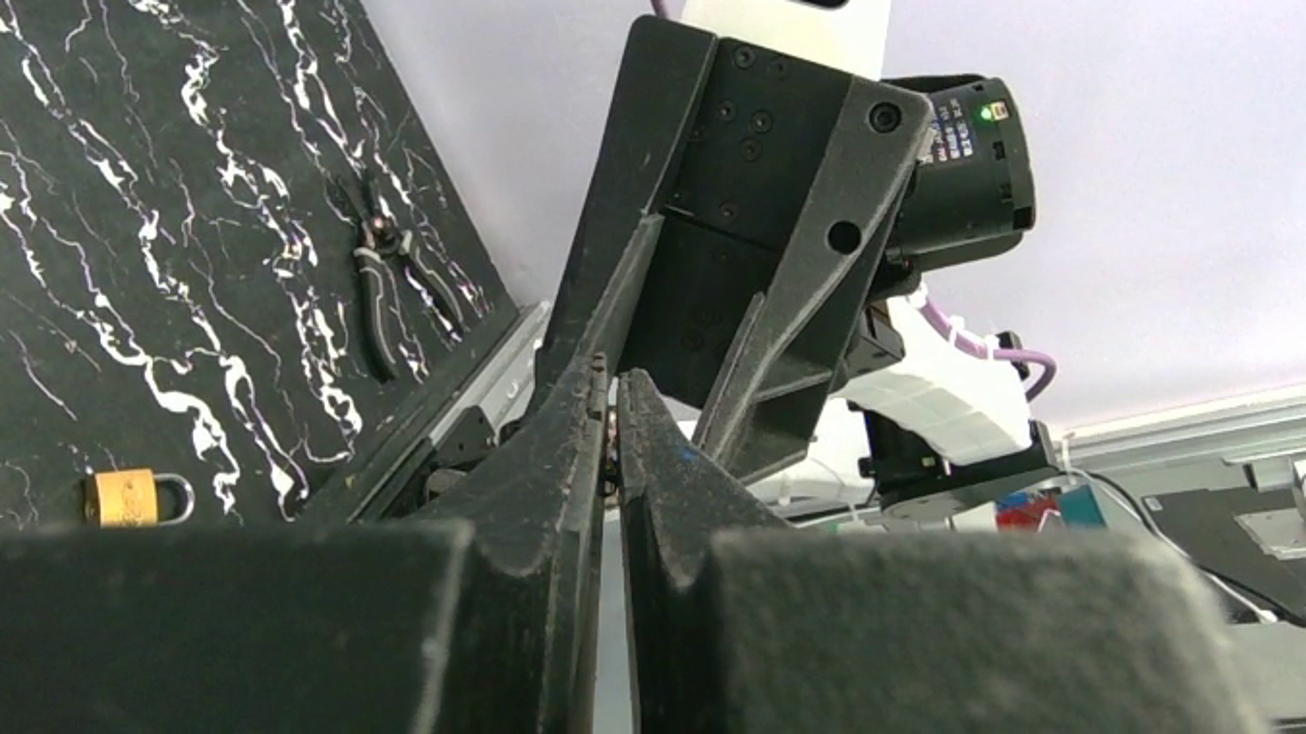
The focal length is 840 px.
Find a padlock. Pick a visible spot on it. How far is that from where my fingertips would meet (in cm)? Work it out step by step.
Where the fingertips would meet: pixel (609, 378), depth ≈ 14.9 cm
Padlock: pixel (122, 491), depth ≈ 42.7 cm
Forward = object depth − fingertip depth = 42.7 − 14.9 = 27.8 cm
Right of the fingertips ≈ -25.6 cm
Down from the fingertips ≈ 9.2 cm
Total distance = √(forward² + right² + down²) = √(27.8² + (-25.6)² + 9.2²) = 38.9 cm
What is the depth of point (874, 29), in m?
0.227
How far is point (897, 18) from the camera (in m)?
0.673
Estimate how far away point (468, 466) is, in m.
0.676
